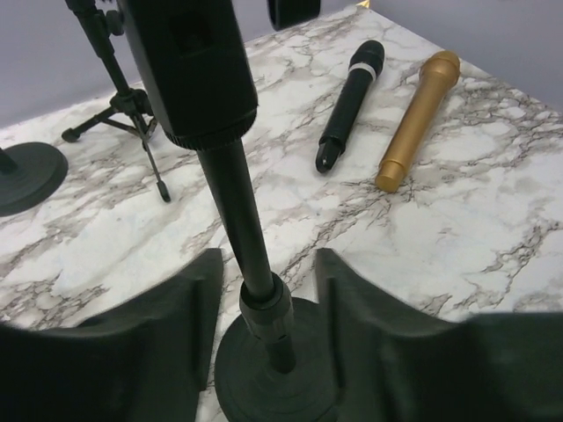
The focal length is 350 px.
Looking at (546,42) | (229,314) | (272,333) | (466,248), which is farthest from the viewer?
(546,42)

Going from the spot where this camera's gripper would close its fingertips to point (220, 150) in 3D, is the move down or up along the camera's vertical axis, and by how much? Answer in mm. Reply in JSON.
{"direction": "up", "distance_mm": 33}

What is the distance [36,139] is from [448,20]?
636mm

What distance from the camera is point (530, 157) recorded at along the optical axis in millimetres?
384

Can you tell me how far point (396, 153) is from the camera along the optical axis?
362 mm

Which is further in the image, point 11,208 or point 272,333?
point 11,208

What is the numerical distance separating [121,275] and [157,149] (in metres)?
0.17

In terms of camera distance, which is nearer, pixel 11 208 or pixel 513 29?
pixel 11 208

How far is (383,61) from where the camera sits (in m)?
0.52

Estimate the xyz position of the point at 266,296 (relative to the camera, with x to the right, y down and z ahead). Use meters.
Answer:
(-0.007, 0.035, 0.143)

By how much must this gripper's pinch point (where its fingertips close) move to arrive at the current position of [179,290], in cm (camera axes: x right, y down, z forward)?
(-2.4, 0.2, -5.1)

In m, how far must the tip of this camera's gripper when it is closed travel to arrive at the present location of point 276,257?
0.18

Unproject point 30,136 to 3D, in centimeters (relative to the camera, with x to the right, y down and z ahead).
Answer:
(-34.6, -10.4, 46.6)

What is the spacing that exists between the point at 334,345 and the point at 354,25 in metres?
0.62

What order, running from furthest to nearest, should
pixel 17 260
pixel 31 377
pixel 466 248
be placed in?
1. pixel 17 260
2. pixel 466 248
3. pixel 31 377

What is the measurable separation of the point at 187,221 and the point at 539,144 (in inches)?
16.04

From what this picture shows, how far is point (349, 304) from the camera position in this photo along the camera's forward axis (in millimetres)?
86

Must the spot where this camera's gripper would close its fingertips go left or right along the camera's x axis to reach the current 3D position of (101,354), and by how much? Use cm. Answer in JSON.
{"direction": "left", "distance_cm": 2.1}

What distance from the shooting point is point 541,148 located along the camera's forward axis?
15.40 inches

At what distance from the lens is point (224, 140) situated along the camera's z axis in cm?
6.8

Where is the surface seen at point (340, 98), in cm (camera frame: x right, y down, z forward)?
(7.0, -13.9, 42.1)

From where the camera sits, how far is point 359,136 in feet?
1.39

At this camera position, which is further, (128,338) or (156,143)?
(156,143)

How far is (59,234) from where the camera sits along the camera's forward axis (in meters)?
0.36

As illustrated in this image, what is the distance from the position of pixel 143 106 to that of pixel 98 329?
1.239ft

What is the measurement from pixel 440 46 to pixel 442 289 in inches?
18.02

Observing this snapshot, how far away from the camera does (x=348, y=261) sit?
32.1 cm
